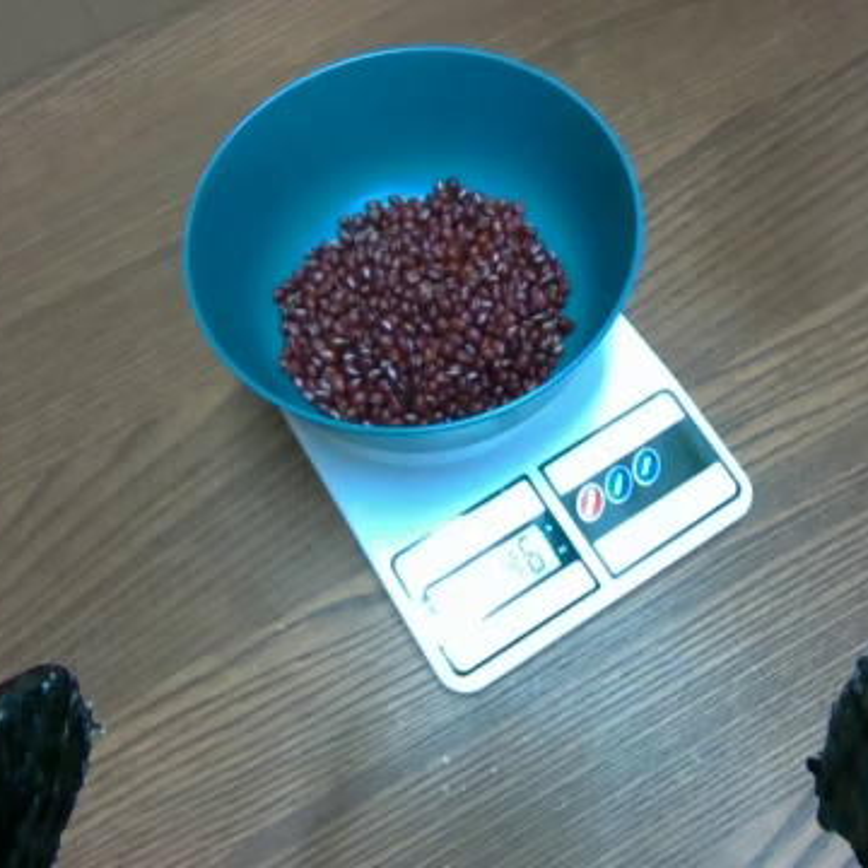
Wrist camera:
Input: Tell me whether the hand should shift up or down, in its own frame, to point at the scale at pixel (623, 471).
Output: down
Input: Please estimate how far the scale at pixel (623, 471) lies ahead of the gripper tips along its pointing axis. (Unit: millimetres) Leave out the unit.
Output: 220
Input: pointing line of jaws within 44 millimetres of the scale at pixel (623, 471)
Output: No.
